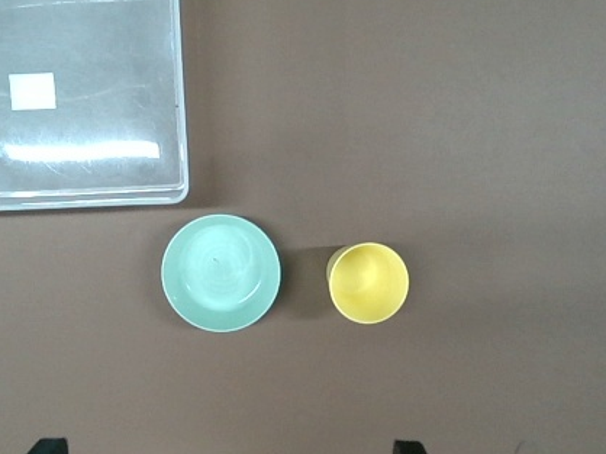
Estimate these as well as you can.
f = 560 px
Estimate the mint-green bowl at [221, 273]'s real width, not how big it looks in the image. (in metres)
Approx. 0.122 metres.

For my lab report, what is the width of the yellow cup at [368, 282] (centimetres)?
Approx. 8.3 centimetres.

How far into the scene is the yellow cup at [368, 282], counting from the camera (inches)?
Approx. 22.5 inches.

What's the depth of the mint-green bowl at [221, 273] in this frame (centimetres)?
Approx. 60.8 centimetres.

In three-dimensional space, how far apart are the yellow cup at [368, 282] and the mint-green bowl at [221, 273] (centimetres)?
Approx. 15.7 centimetres.

